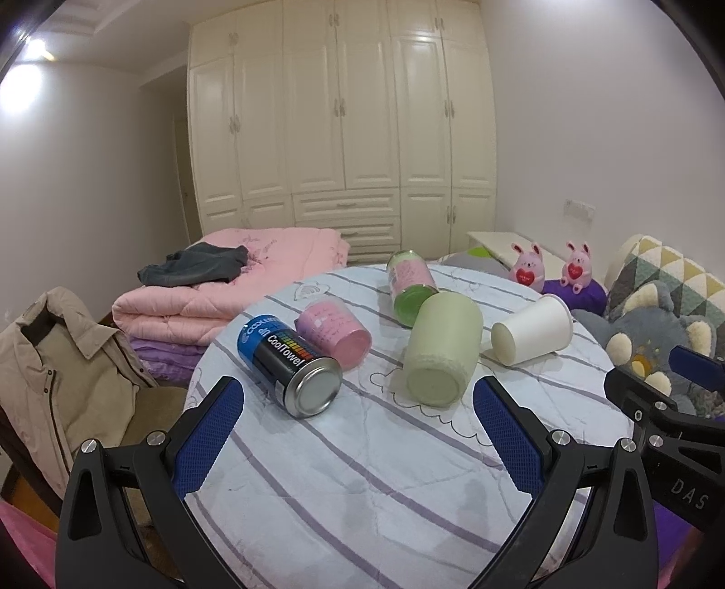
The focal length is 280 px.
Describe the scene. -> A white table with dark stripes holds several cylindrical containers, with black gripper jaws with blue pads in front. Behind it are pink bedding and a tall cream wardrobe. A beige jacket is on the left, and plush toys and a patterned cushion are on the right.
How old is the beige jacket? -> The photo can't show how old the jacket is.
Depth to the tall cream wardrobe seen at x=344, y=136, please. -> Its depth is about 5.7 ft.
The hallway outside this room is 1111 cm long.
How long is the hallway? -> 1111 cm
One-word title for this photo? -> Bedroom
